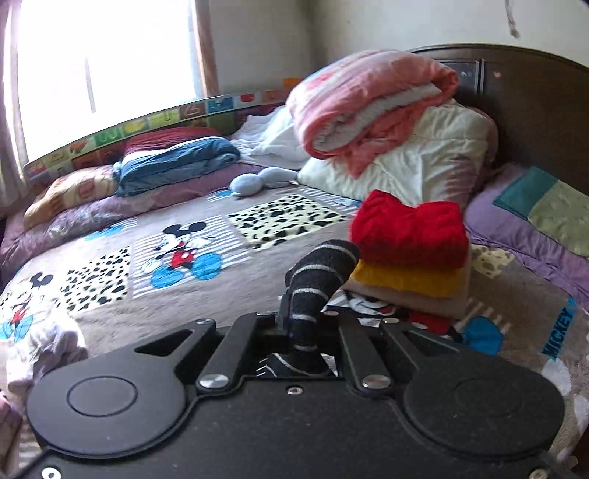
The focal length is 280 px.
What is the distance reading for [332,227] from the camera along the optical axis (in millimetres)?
697

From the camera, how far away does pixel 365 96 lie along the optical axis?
2.389 ft

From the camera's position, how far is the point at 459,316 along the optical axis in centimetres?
37.5

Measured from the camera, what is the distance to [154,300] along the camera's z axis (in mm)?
512

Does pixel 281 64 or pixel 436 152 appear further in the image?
pixel 281 64

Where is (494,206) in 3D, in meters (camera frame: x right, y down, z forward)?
(0.502, -0.078, 0.558)

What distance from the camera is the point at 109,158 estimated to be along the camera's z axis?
121.9 cm

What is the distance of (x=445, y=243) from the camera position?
352 mm

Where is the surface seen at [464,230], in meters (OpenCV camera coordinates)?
(0.257, -0.010, 0.363)

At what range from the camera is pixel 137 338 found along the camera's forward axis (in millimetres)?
415

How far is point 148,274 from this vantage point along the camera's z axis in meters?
0.60

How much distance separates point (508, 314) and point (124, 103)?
1875 millimetres

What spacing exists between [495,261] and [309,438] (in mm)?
626

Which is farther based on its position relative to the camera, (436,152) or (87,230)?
(87,230)

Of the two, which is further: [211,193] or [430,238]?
[211,193]

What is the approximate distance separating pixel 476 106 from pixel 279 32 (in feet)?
4.30

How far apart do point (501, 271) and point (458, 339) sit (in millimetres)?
233
